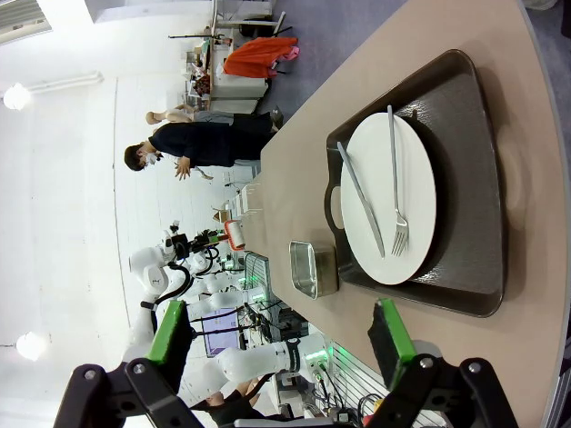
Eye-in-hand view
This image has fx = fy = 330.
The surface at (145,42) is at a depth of 3.47 meters.
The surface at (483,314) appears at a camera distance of 0.29 meters.
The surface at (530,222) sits 0.26 meters from the camera.
